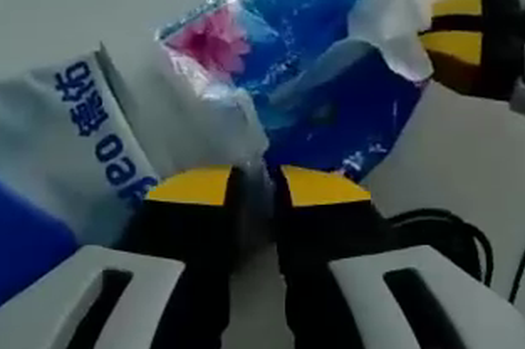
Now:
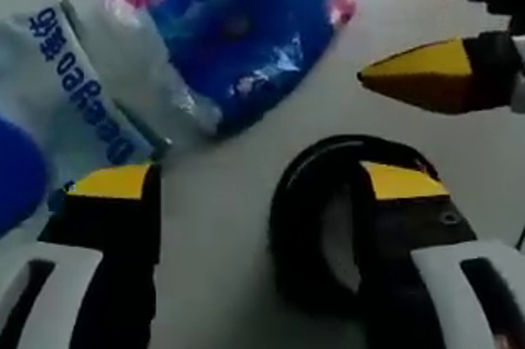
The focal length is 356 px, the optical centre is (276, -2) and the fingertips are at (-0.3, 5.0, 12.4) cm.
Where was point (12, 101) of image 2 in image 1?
[36, 181]
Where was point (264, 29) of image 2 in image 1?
[354, 113]
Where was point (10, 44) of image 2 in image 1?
[30, 105]
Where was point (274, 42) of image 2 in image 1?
[366, 130]
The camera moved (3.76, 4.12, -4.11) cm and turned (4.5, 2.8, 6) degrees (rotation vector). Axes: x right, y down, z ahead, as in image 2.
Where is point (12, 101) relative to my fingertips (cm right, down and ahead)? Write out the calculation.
Match in image 1: (36, 181)
Lens distortion: too large to triangulate
Depth by eye ≈ 13.8 cm
Right of the camera ≈ -13.3 cm
Down from the camera ≈ 5.2 cm
From the fingertips = (right, down, depth) - fingertips = (-13.3, 5.2, 13.8) - (-0.3, 5.0, 12.4) = (-13.0, 0.2, 1.4) cm
Would the fingertips close on that exact spot? no
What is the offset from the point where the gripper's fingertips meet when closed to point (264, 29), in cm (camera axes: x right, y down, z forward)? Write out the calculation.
Match in image 1: (354, 113)
Lens distortion: small
With the camera's turn undone = (354, 113) rotated by (-4.5, -2.8, -6) degrees = (351, 135)
Shift in y = 135 - 29 = 106 px
Pixels from centre = 135 - (-2) = 137 px
Depth = (focal length · move down - pixels from centre · move ahead) / shift = (356 · 4.12 - 137 · (-4.11)) / 106 = (1466.72 - (-563.07)) / 106 = 2029.79 / 106 = 19.1 cm
Right of the camera = (x - centre x) · depth / focal length = (264 - 276) · 19.1 / 356 = -0.6 cm
Down from the camera = (y - centre y) · depth / focal length = (29 - (-2)) · 19.1 / 356 = 1.7 cm
From the fingertips = (right, down, depth) - fingertips = (-0.6, 1.7, 19.1) - (-0.3, 5.0, 12.4) = (-0.3, -3.3, 6.7) cm
Would the fingertips close on that exact spot? no
